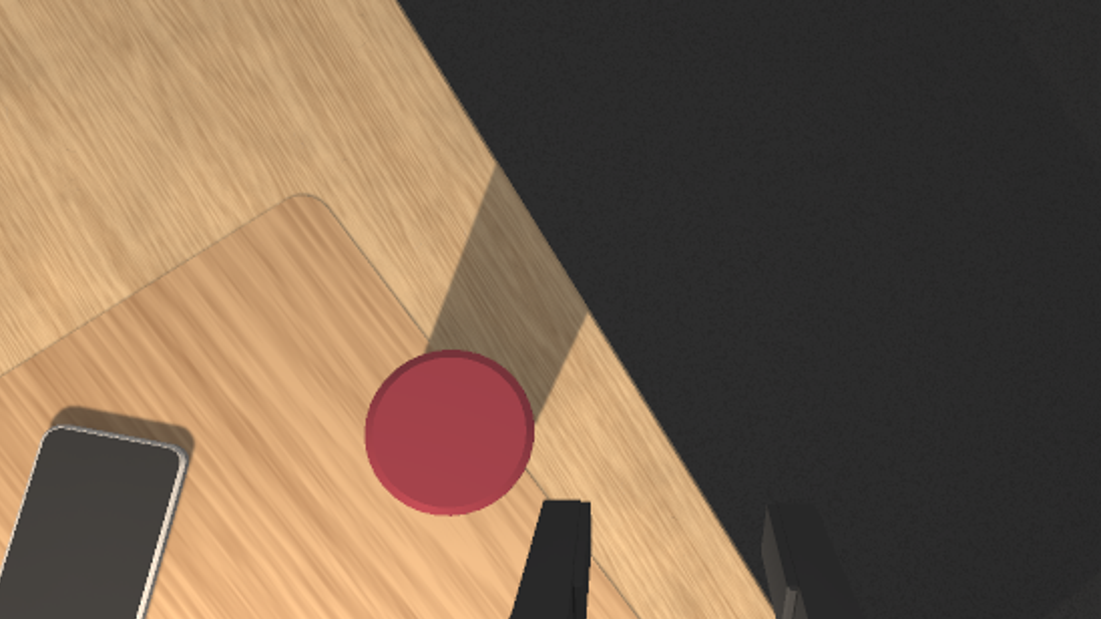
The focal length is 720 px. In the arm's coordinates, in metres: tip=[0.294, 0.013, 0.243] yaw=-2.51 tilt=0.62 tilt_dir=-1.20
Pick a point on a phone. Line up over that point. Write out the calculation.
Phone: pixel (79, 575)
Spot straight below the gripper: (557, 468)
Gap right in the picture: about -0.248 m
Gap up in the picture: about -0.056 m
Picture right, in the arm's axes = (cos(yaw), sin(yaw)) = (cos(-2.51), sin(-2.51)) = (-0.807, -0.590)
Picture up, in the arm's axes = (-sin(yaw), cos(yaw)) = (0.590, -0.807)
Move = gap right * picture right + gap up * picture up = -0.248 * (-0.807, -0.590) + (-0.056) * (0.590, -0.807) = (0.167, 0.192) m
Goal = tip + move = (0.294, 0.013) + (0.167, 0.192) = (0.461, 0.205) m
Distance to move = sqrt(0.167^2 + 0.192^2) = 0.254 m
Lined up to begin with (within 0.02 m)? 0.254 >= 0.02, so no
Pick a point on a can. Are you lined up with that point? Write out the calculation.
Can: pixel (449, 433)
Spot straight below the gripper: (557, 468)
Gap right in the picture: about -0.057 m
Gap up in the picture: about 0.020 m
Picture right, in the arm's axes = (cos(yaw), sin(yaw)) = (cos(-2.51), sin(-2.51)) = (-0.807, -0.590)
Picture up, in the arm's axes = (-sin(yaw), cos(yaw)) = (0.590, -0.807)
Move = gap right * picture right + gap up * picture up = -0.057 * (-0.807, -0.590) + 0.020 * (0.590, -0.807) = (0.058, 0.017) m
Goal = tip + move = (0.294, 0.013) + (0.058, 0.017) = (0.352, 0.030) m
Distance to move = sqrt(0.058^2 + 0.017^2) = 0.060 m
Lined up (within 0.02 m)? 0.060 >= 0.02, so no
